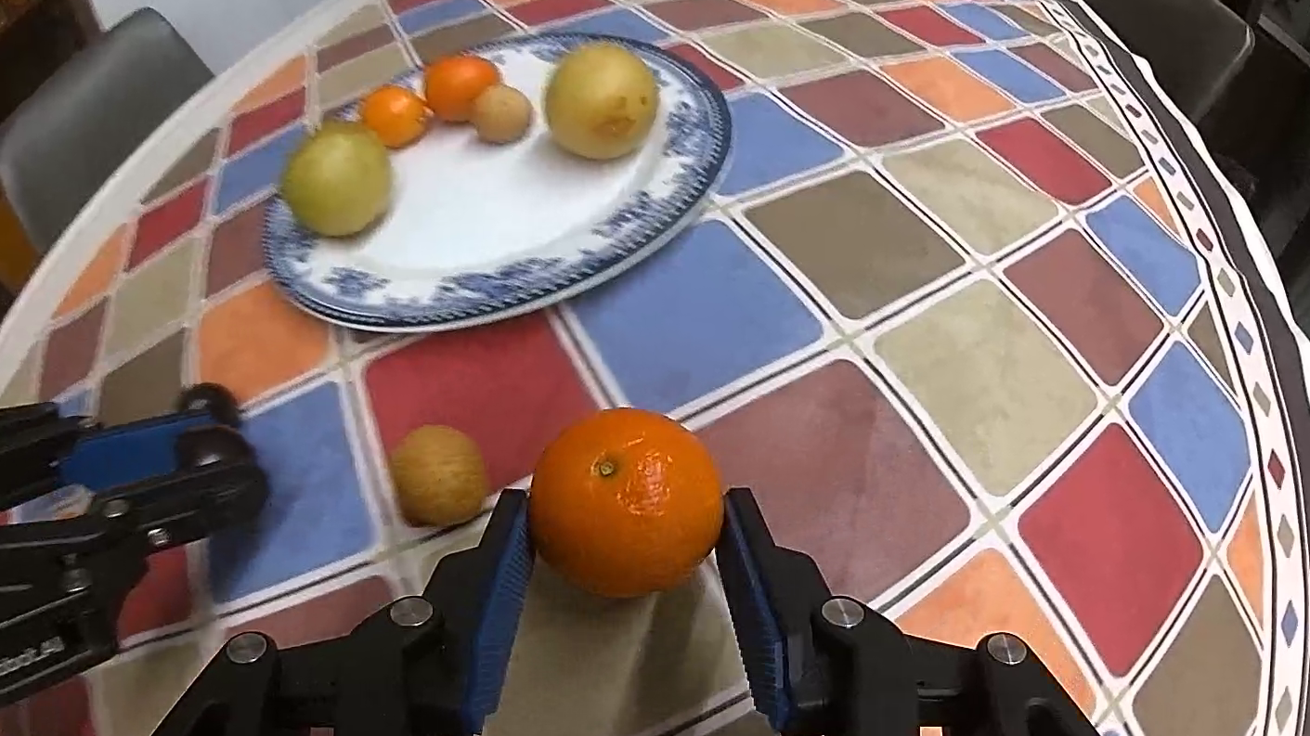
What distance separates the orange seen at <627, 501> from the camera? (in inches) 3.9 inches
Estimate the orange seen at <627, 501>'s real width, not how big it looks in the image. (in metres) 0.037 metres
